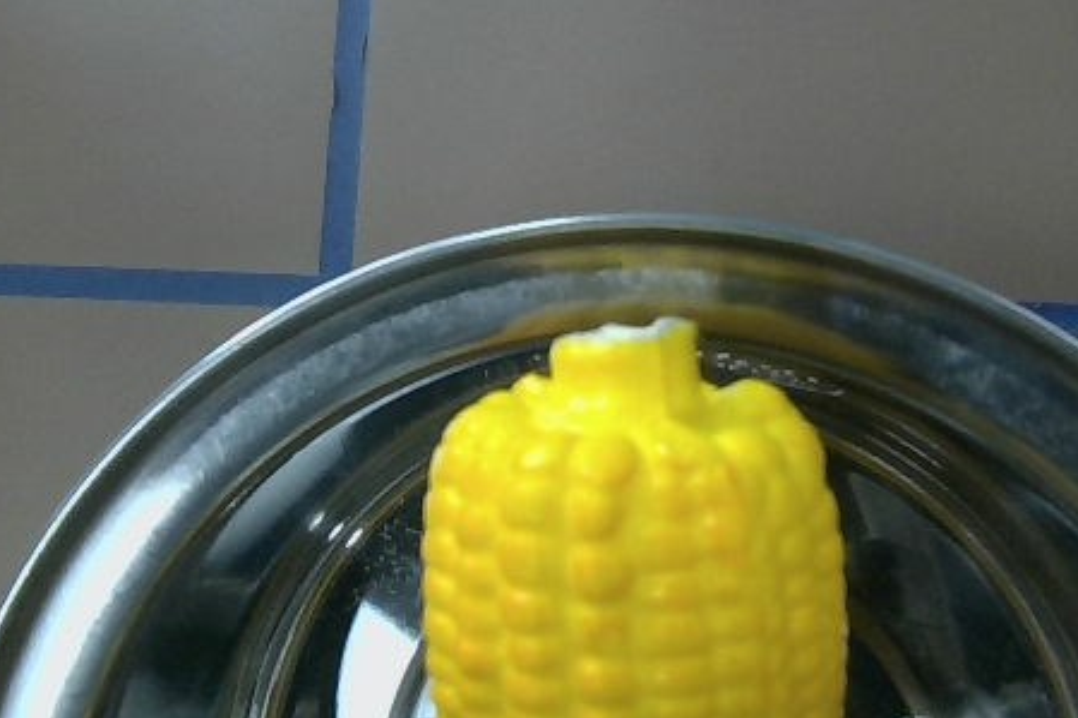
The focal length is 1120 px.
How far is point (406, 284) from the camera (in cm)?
18.7
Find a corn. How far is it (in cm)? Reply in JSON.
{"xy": [632, 546], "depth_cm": 13.0}
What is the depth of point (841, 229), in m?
0.305
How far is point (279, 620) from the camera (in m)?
0.242
